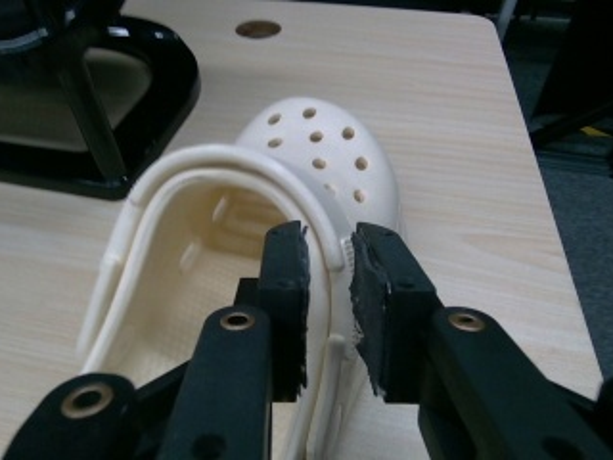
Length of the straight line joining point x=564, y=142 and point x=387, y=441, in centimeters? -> 142.9 centimeters
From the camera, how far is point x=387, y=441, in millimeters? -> 175 millimeters
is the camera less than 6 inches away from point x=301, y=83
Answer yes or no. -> no
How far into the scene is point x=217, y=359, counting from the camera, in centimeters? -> 6.1 centimeters
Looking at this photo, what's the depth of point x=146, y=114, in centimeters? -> 31.2 centimeters
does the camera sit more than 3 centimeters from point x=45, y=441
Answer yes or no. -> yes
